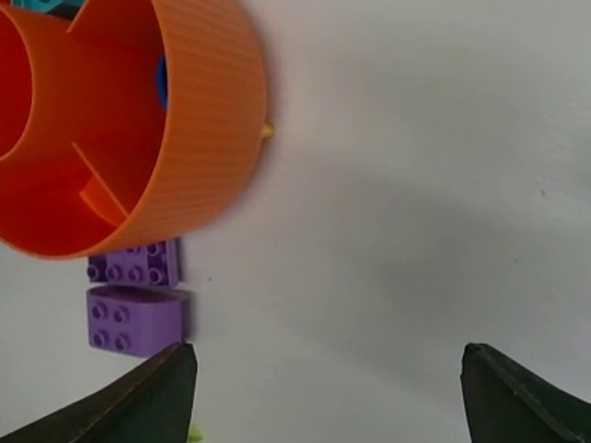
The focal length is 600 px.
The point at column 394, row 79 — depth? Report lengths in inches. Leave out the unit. 11.2
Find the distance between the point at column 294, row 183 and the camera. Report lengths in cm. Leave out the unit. 31.5
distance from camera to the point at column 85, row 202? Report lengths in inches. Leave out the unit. 13.7
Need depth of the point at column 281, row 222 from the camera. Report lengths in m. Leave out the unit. 0.321
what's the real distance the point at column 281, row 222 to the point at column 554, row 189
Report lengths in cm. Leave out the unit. 13.9
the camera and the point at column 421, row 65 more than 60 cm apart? No
